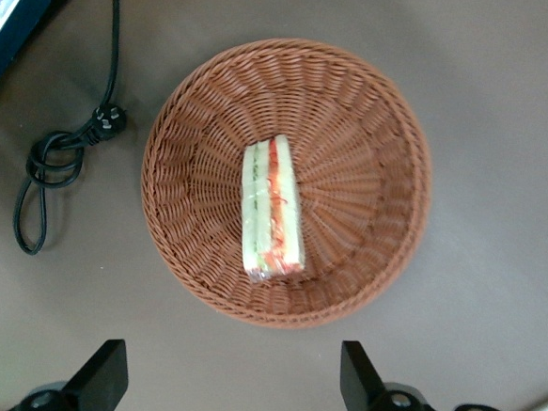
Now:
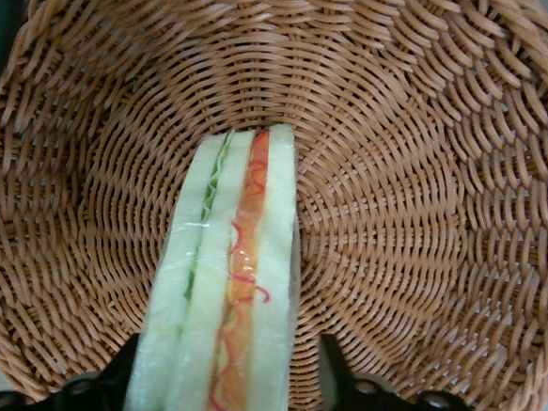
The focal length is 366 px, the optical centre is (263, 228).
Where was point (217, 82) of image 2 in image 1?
[247, 120]
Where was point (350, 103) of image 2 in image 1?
[310, 118]
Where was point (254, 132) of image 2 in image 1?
[268, 140]
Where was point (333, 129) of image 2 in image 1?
[305, 131]
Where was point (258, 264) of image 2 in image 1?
[281, 191]
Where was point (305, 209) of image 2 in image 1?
[298, 171]
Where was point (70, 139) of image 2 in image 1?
[182, 161]
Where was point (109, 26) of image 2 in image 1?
[197, 107]
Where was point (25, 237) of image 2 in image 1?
[171, 210]
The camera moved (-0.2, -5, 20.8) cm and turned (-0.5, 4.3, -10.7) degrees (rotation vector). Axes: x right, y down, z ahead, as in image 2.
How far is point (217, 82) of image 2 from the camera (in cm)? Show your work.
Same point in image 1: (247, 120)
Lens distortion: small
Corrected for the turn = (247, 120) rotated by (0.5, -4.3, 10.7) degrees = (240, 112)
Shift in y = 112 - 82 = 30 px
Pixels from centre = 112 - 228 = -116 px
Depth = (focal length * move down - pixels from centre * move ahead) / shift = (366 * (-5) - (-116) * 20.8) / 30 = (-1830 - (-2412.8)) / 30 = 582.8 / 30 = 19.4 cm
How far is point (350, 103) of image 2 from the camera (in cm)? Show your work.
Same point in image 1: (310, 118)
Lens distortion: small
Corrected for the turn = (310, 118) rotated by (0.5, -4.3, 10.7) degrees = (302, 124)
Shift in x = 302 - 350 = -48 px
Pixels from centre = 302 - 263 = 39 px
Depth = (focal length * move right - pixels from centre * move ahead) / shift = (366 * (-0.2) - 39 * 20.8) / (-48) = (-73.2 - 811.2) / (-48) = -884.4 / (-48) = 18.4 cm
